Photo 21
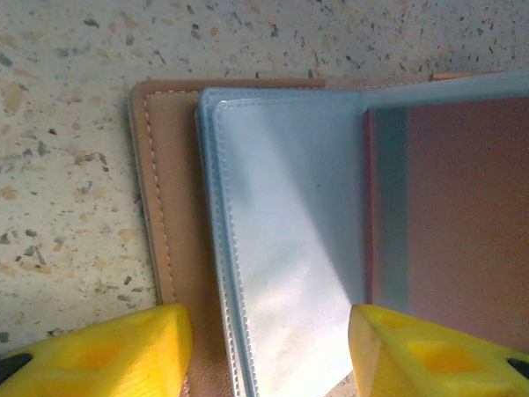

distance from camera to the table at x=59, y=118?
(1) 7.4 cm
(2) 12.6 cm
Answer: 1
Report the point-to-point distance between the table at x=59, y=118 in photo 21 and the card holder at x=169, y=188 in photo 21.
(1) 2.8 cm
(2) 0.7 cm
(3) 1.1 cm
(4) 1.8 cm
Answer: 1
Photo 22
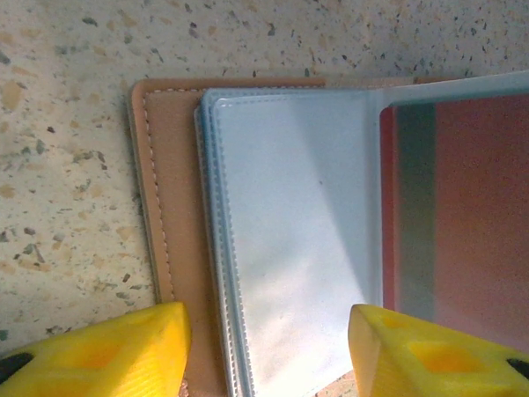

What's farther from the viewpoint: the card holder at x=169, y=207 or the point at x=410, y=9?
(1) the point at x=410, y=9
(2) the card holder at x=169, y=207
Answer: 1
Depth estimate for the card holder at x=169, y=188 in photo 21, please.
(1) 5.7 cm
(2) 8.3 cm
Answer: 2
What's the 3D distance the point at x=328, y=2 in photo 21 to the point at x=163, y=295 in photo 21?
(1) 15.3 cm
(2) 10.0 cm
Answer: 2
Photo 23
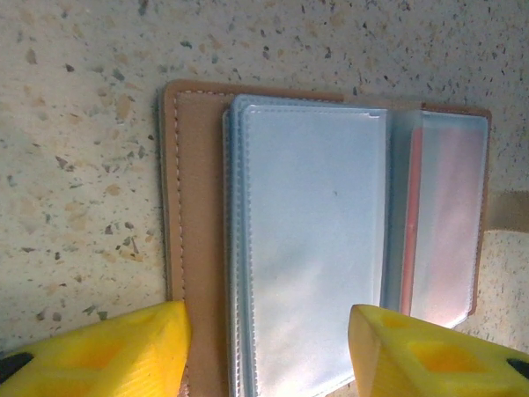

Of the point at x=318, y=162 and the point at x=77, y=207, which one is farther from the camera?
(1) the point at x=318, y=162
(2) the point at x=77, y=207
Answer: 1
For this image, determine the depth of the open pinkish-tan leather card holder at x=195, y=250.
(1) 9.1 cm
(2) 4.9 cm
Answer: 1
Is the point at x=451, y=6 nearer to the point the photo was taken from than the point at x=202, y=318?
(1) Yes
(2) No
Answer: 2
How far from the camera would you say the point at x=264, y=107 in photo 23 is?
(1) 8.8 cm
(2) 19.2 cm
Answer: 1
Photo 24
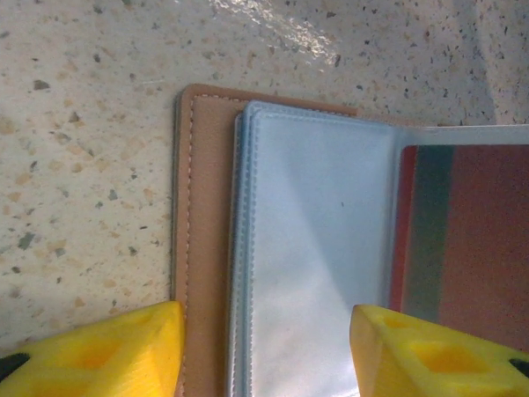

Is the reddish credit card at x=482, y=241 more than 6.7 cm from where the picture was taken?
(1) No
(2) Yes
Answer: 2
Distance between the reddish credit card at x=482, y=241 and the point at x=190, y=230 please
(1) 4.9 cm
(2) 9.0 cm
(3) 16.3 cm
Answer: 2
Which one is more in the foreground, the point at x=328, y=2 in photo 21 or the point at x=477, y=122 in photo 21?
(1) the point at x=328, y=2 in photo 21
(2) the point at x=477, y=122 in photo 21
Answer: 2
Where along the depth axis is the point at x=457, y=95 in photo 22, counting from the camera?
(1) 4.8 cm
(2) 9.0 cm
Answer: 2
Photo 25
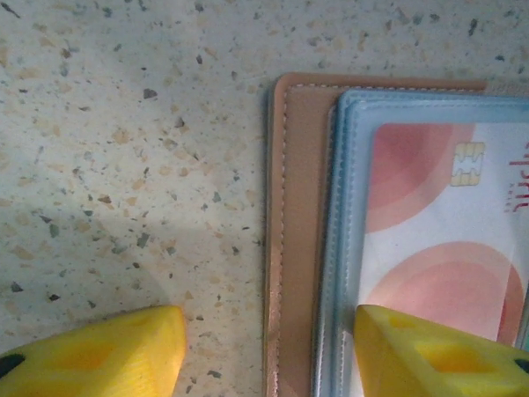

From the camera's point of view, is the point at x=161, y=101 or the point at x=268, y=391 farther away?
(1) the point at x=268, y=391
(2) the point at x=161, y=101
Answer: 1
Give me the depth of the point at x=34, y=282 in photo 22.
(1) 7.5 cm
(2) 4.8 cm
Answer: 1
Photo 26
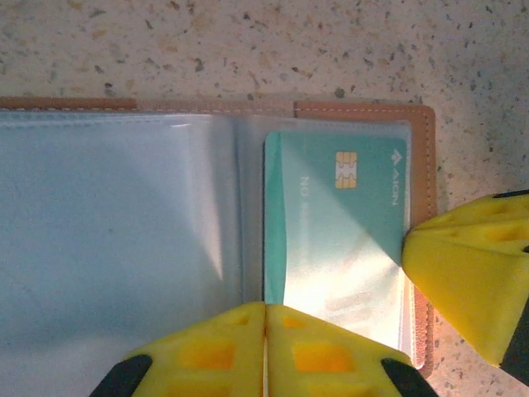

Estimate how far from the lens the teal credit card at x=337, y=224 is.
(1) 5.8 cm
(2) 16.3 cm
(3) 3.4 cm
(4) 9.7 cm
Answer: 4
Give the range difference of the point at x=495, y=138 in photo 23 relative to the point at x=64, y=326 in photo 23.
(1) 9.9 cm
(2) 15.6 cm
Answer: 1
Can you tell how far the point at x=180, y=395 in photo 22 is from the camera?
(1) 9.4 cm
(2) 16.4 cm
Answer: 1
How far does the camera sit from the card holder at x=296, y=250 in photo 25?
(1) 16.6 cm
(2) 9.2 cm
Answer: 2
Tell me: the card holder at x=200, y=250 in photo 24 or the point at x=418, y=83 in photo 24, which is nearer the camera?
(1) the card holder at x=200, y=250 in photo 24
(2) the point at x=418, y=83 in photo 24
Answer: 1
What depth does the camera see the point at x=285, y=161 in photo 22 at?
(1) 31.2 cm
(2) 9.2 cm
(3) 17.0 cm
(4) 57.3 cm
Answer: 2
